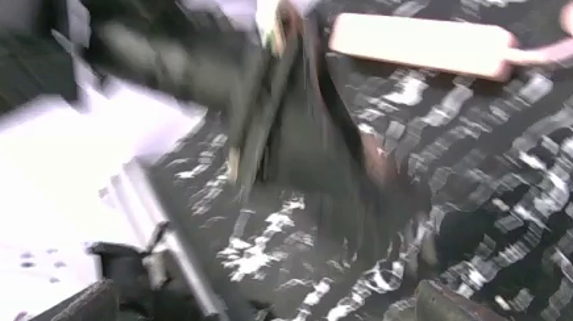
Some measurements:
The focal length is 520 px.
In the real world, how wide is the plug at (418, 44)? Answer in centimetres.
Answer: 5.1
